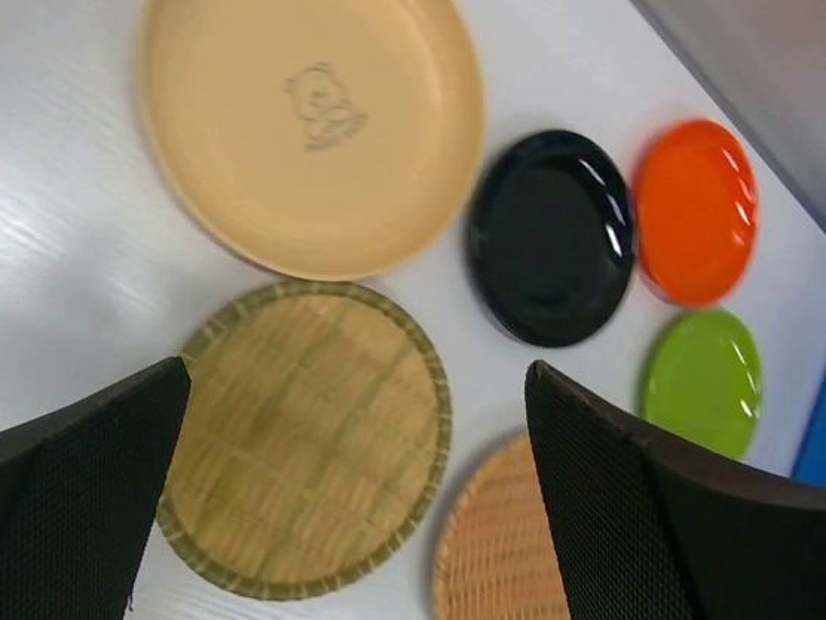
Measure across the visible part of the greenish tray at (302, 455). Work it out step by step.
Real size ~ 17.6 cm
Opposite edges: (285, 600), (334, 284)
Size in pixels = sqrt((334 - 285)**2 + (600 - 284)**2) = 320 px
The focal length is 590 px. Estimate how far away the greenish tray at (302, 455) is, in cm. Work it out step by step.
Distance from the camera = focal length * real size / size in pixels = 590 * 17.6 / 320 = 32.5 cm
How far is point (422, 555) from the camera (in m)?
0.381
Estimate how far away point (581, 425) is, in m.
0.106
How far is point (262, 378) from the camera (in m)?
0.317
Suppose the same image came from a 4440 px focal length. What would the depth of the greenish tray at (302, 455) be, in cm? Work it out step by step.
Distance from the camera = focal length * real size / size in pixels = 4440 * 17.6 / 320 = 244.2 cm
